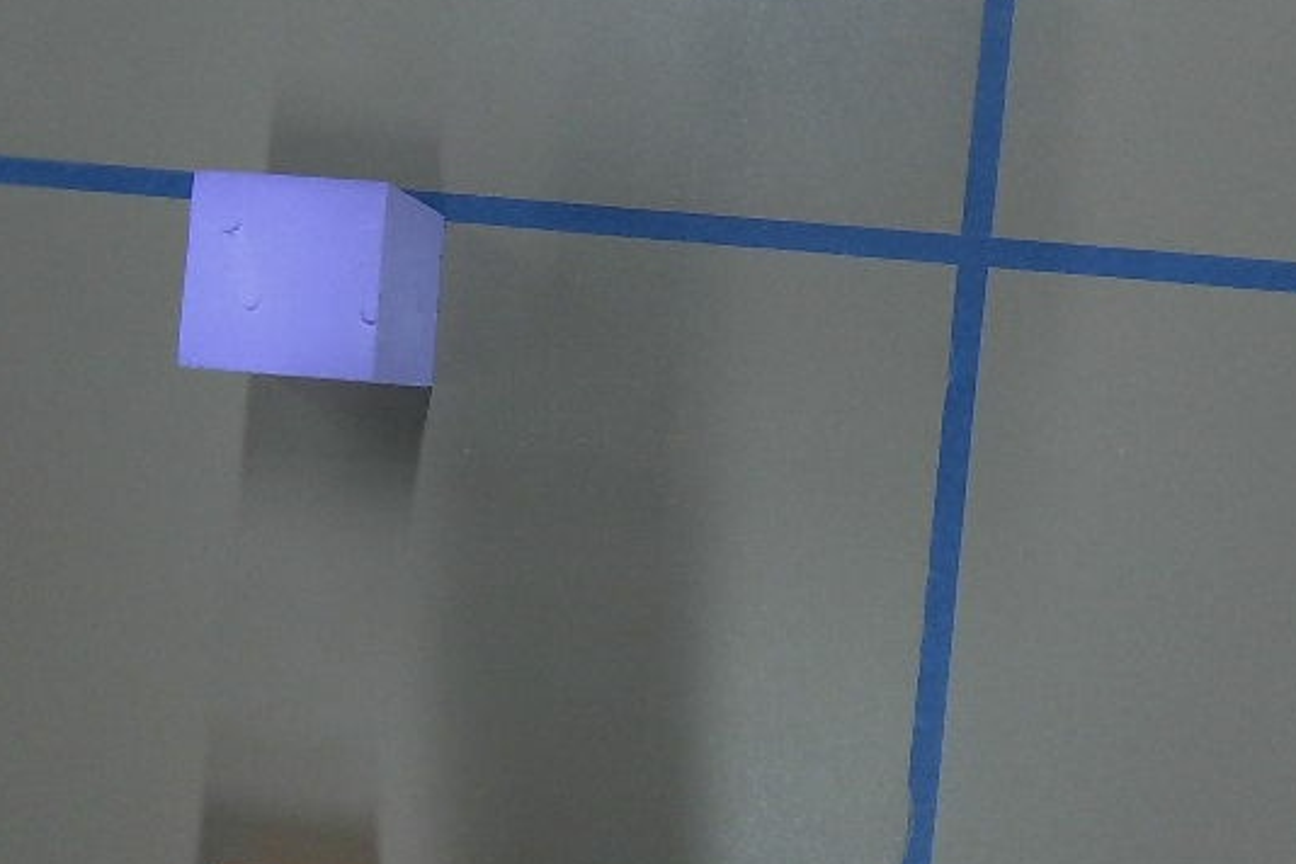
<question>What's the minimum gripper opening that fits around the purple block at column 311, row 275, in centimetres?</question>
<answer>About 7.9 centimetres</answer>
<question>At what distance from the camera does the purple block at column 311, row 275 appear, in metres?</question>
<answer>About 0.337 metres</answer>
